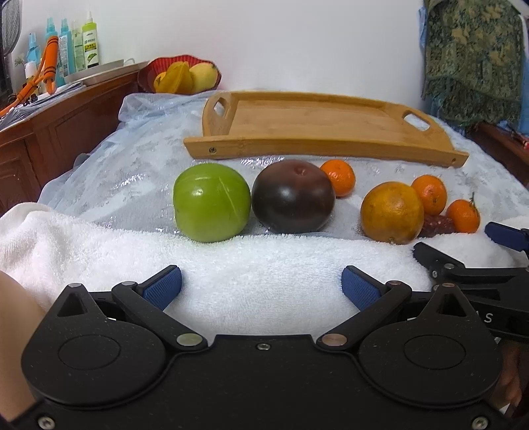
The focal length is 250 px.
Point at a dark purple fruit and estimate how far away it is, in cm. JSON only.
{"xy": [293, 196], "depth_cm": 17.4}
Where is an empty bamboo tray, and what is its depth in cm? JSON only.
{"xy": [317, 119], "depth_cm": 36.3}
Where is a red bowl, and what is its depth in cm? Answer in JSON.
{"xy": [147, 76], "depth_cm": 51.9}
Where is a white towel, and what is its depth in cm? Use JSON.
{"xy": [258, 265], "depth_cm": 14.9}
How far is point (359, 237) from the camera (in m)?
0.186
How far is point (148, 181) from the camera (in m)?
0.246
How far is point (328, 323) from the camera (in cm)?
12.4
